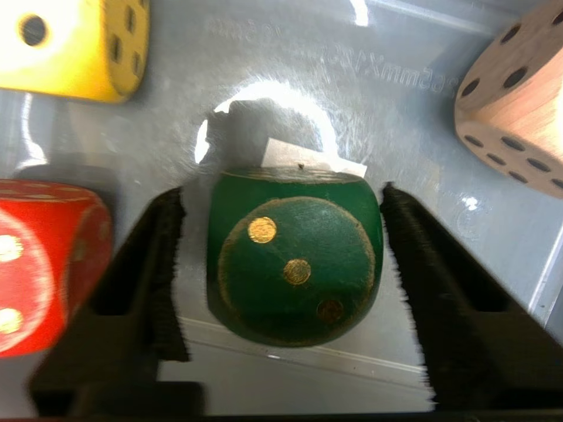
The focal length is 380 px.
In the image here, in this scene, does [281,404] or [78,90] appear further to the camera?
[281,404]

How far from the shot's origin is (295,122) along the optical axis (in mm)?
148

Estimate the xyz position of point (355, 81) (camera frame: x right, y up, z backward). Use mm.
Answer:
(27, 49, -145)

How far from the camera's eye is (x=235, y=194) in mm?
104

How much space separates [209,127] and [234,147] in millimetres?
12

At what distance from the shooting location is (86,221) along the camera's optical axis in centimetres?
11.8

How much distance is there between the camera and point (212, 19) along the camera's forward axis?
0.135 meters

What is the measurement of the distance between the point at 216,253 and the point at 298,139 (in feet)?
0.221

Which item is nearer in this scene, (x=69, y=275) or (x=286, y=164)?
(x=69, y=275)

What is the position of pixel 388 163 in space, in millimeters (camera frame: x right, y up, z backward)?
(42, 19, -156)

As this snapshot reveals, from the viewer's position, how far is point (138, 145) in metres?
0.144

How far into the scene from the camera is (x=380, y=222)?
10.8 centimetres

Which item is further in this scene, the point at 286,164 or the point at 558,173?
the point at 286,164

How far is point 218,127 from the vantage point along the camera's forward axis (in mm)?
145

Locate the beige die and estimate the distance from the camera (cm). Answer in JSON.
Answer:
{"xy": [545, 99], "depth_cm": 10.7}

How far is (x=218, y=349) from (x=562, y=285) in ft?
0.485

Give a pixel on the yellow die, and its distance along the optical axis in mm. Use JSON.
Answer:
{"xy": [34, 44], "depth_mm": 89}

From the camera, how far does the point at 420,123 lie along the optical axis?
152 millimetres

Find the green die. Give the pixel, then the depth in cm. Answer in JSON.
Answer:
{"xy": [293, 269], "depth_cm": 10.0}
